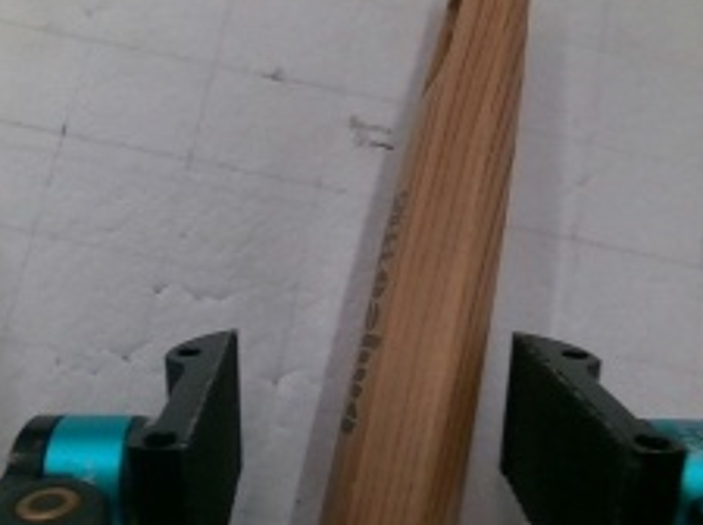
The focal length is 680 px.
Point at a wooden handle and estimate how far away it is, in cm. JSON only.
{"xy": [413, 367], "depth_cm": 9.5}
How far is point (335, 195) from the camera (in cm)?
12.3
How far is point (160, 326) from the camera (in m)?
0.118
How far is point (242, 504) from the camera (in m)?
0.113
